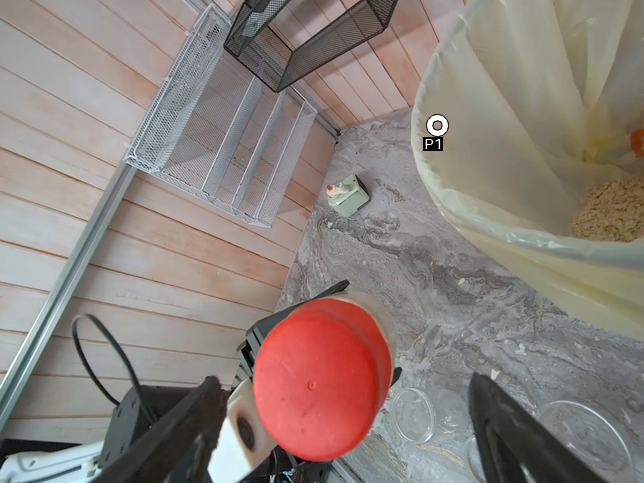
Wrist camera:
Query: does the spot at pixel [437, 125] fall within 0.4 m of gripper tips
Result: Yes.
